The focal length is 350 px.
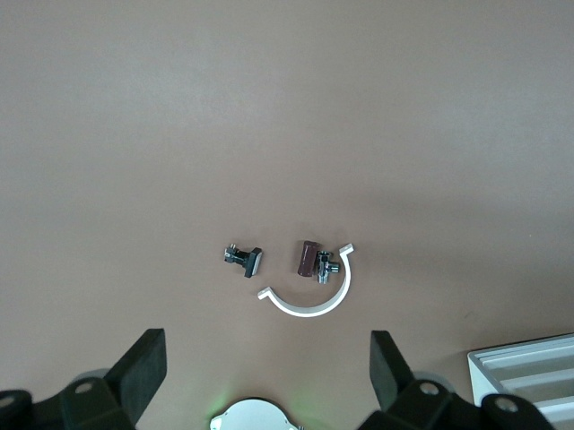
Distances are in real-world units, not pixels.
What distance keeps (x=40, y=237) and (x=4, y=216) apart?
0.076 metres

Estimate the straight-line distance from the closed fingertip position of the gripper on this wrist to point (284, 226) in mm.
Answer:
476

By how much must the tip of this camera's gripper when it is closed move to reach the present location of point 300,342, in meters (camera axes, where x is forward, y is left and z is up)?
(0.525, -0.030, -0.184)

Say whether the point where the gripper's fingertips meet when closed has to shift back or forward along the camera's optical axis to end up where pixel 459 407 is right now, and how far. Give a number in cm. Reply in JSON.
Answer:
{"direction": "back", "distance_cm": 6.1}

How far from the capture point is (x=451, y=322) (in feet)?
2.194

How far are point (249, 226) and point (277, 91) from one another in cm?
24.1

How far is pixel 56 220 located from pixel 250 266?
14.92 inches

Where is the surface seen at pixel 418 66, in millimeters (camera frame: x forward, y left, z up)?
(570, -212, 251)

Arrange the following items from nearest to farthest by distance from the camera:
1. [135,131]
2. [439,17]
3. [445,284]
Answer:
[439,17]
[135,131]
[445,284]

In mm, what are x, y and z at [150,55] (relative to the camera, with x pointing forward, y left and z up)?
(580, 235, 276)

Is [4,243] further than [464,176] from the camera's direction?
Yes

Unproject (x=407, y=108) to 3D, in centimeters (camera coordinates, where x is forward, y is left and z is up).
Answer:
(58.5, -19.9, 18.6)

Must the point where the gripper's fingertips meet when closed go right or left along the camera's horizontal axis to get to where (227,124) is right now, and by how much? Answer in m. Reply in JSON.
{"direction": "left", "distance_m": 0.098}

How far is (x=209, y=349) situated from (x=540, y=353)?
2.097 feet

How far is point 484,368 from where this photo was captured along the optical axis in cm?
62.9

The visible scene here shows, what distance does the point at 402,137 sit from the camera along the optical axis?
1.955 ft

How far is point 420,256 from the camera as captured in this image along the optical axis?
0.642 meters

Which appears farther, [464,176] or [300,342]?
[300,342]

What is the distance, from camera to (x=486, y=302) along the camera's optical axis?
2.157 feet

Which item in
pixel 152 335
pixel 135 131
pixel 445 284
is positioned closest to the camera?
pixel 152 335

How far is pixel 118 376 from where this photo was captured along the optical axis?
0.376 ft

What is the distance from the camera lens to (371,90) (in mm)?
581

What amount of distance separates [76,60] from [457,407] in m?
0.715

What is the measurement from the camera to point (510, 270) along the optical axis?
0.642m

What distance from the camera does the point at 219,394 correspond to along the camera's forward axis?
0.722 meters

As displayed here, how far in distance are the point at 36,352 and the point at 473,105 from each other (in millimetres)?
966

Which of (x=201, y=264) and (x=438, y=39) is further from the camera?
(x=201, y=264)
